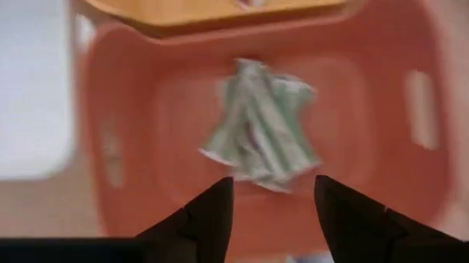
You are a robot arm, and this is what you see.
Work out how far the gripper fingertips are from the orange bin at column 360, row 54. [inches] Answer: 5.8 inches
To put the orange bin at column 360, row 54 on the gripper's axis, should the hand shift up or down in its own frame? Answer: up
